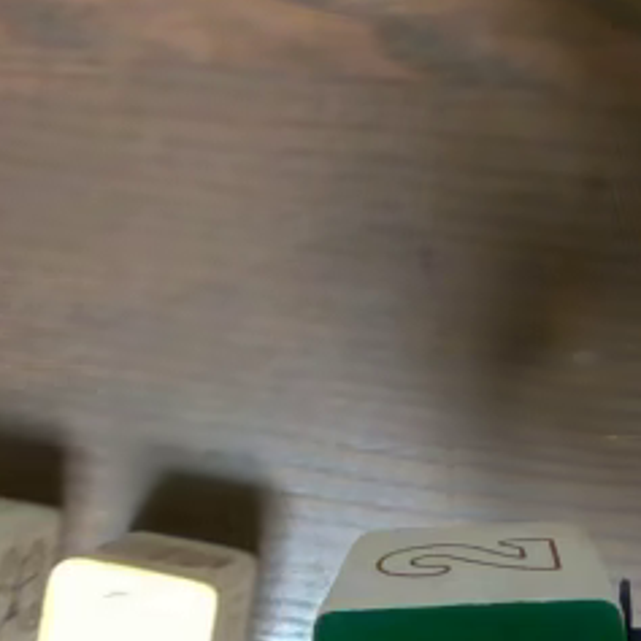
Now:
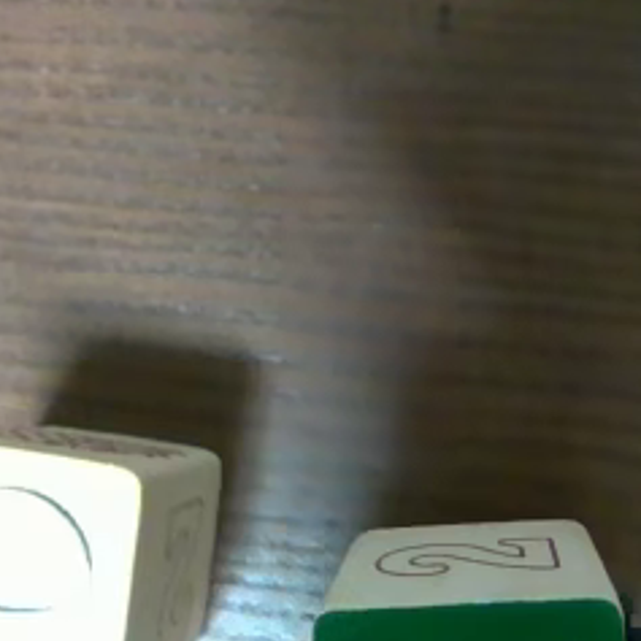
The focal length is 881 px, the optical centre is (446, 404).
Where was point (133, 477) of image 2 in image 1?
[211, 588]
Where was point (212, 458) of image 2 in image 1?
[251, 559]
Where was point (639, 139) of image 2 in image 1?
[555, 348]
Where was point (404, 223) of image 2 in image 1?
[390, 399]
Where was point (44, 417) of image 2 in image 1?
[132, 525]
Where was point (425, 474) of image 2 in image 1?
hidden
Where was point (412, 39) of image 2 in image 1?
[400, 271]
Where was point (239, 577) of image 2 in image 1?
out of view
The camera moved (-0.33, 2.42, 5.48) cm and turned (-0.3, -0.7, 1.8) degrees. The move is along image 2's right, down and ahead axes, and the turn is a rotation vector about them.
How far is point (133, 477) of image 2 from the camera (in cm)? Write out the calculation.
Match in image 1: (211, 588)
Lens distortion: small
Without the rotation = (211, 588) rotated by (0.3, 0.7, -1.8) degrees = (229, 590)
Disparity in y = 590 - 477 = 113 px
Pixels from centre = 590 - 404 = 186 px
Depth = (focal length × move down - pixels from centre × move ahead) / disparity = (881 × 2.42 - 186 × 5.48) / 113 = (2132.02 - 1019.28) / 113 = 1112.74 / 113 = 9.8 cm
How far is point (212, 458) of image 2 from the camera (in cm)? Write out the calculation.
Match in image 1: (251, 559)
Lens distortion: small
Without the rotation = (251, 559) rotated by (0.3, 0.7, -1.8) degrees = (267, 560)
Disparity in y = 560 - 458 = 102 px
Pixels from centre = 560 - 404 = 156 px
Depth = (focal length × move down - pixels from centre × move ahead) / disparity = (881 × 2.42 - 156 × 5.48) / 102 = (2132.02 - 854.88) / 102 = 1277.14 / 102 = 12.5 cm
